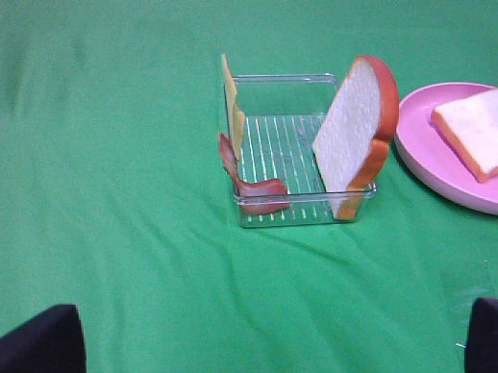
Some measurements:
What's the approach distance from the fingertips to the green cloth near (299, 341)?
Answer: 22.3 centimeters.
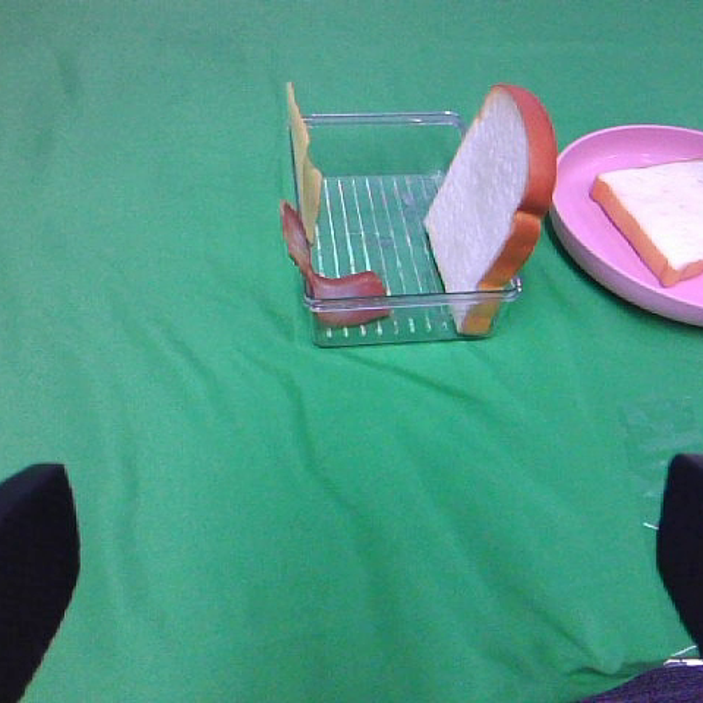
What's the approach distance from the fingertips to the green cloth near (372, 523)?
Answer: 22.1 centimeters.
